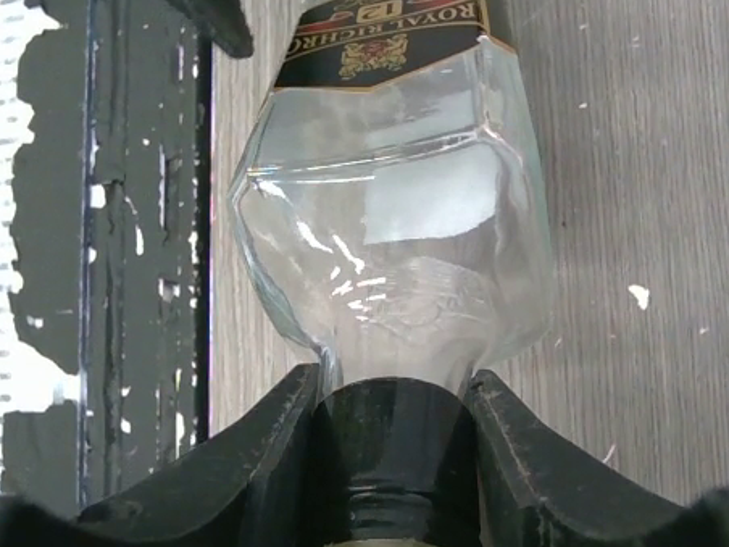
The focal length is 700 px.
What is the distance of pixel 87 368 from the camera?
344mm

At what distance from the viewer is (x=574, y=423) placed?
275 millimetres

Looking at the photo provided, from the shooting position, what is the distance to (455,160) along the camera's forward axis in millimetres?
145

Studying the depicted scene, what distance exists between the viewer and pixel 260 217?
0.153 m

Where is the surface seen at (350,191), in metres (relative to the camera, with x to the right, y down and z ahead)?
(-0.003, -0.017, 0.148)

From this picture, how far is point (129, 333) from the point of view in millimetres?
340

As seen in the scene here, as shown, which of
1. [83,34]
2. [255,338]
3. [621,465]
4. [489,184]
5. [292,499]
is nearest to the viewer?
[292,499]

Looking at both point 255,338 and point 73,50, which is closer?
point 255,338

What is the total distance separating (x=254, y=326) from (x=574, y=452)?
0.240 m

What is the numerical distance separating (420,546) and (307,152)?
0.279ft

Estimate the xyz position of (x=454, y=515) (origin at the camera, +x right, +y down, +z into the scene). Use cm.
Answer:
(1.5, 4.0, 11.3)

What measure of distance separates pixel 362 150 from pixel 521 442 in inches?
2.98

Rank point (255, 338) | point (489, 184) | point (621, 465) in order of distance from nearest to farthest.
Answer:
1. point (489, 184)
2. point (621, 465)
3. point (255, 338)

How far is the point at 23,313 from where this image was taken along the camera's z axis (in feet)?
1.168

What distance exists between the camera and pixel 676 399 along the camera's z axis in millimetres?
265

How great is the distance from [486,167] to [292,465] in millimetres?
73

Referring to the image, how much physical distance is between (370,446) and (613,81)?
22.6 centimetres

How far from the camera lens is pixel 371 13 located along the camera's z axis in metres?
0.184

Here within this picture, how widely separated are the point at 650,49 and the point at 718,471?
17.2 centimetres

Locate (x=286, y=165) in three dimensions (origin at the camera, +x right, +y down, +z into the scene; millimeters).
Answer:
(-16, -23, 153)

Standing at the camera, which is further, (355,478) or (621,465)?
(621,465)

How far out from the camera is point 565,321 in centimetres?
28.1

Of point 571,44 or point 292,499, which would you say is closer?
point 292,499
